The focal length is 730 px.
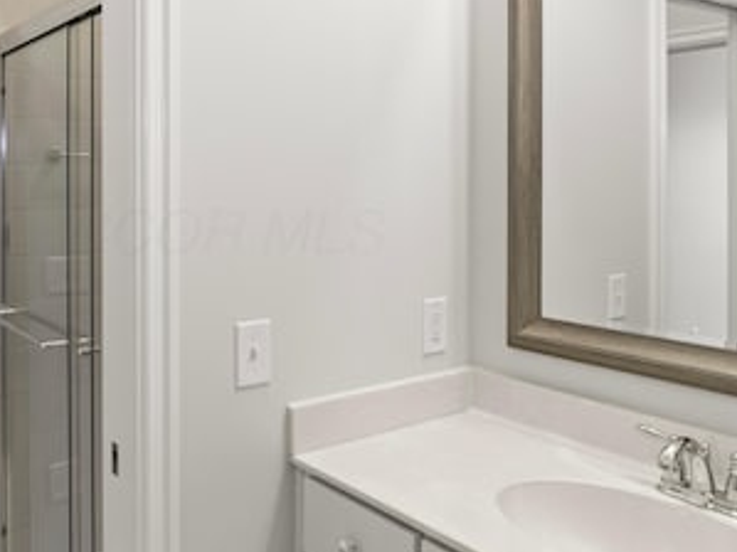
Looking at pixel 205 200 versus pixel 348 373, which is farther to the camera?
pixel 348 373

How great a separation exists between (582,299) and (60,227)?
1255mm

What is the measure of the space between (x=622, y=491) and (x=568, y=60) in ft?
2.77

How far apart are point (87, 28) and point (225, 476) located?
107cm

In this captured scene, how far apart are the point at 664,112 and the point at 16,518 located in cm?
203

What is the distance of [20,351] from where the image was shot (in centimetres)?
202

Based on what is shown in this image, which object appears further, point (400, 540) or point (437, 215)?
point (437, 215)

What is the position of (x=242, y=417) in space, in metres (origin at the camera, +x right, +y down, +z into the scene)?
(-0.24, 0.26, 1.34)

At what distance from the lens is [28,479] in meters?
2.02

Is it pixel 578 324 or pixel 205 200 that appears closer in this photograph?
pixel 205 200

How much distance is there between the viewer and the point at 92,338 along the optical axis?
65.5 inches

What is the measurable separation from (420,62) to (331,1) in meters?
0.26

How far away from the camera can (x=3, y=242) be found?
2112mm

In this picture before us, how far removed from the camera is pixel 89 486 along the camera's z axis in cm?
174

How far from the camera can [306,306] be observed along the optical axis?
4.66 ft

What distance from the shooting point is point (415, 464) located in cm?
140

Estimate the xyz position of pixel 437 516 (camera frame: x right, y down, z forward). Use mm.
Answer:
(94, 363, 1179)

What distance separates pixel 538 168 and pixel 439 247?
261 millimetres

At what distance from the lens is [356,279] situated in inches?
59.0

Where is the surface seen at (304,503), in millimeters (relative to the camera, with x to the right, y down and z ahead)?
(-128, 422, 1390)

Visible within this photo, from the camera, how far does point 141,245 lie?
116 centimetres
